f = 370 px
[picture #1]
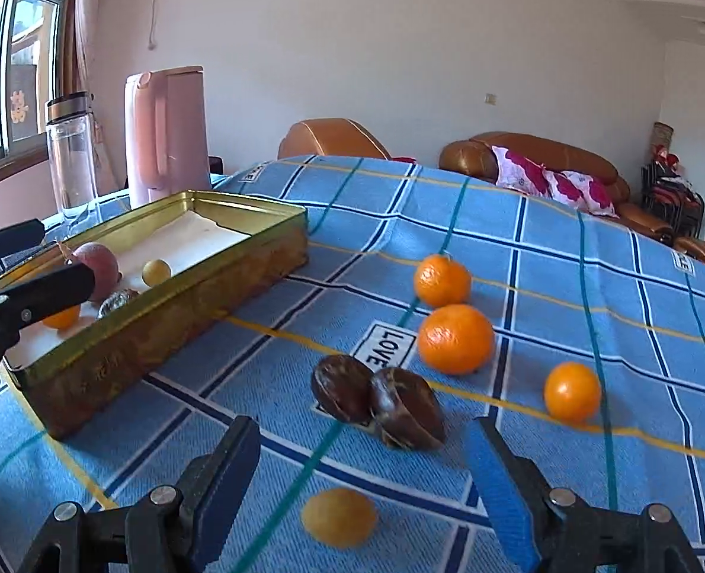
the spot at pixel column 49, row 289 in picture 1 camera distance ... 10.9 cm
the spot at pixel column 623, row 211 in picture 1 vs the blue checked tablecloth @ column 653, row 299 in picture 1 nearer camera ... the blue checked tablecloth @ column 653, row 299 in picture 1
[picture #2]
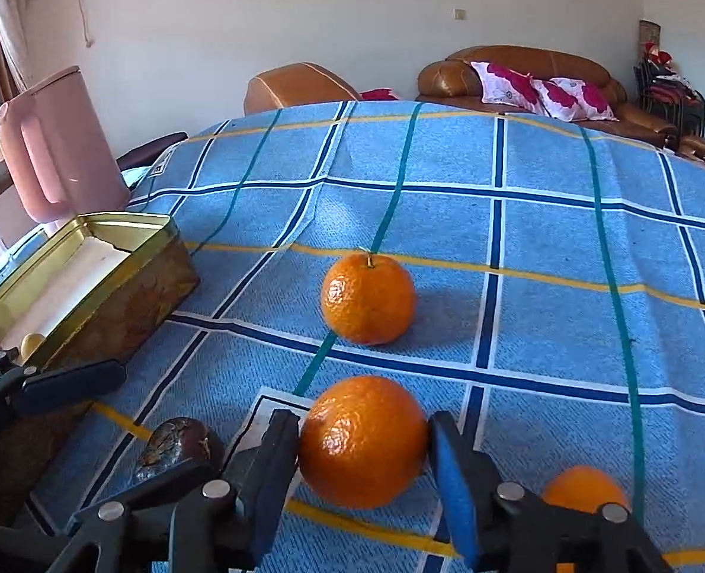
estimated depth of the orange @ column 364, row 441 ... 9.9 cm
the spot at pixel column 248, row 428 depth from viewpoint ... 14.9 cm
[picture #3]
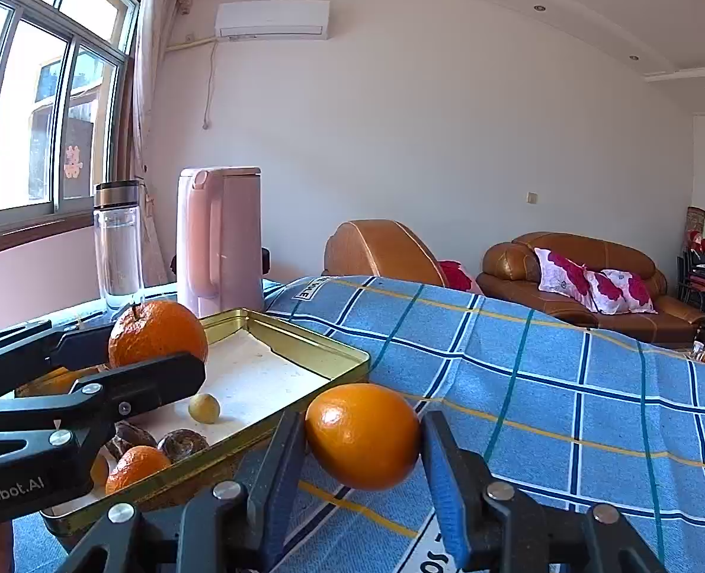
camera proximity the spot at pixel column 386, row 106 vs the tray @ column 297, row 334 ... the tray @ column 297, row 334
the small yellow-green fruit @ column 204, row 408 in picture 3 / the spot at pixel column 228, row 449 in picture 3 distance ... 9.0 cm
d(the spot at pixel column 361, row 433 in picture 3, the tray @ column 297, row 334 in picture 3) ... 28.1 cm
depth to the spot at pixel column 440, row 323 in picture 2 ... 18.3 cm
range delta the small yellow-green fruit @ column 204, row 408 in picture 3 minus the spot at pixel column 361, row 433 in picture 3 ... 16.4 cm
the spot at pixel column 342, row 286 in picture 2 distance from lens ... 16.8 cm
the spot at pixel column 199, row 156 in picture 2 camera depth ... 37.4 cm
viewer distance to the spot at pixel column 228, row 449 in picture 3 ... 18.8 cm
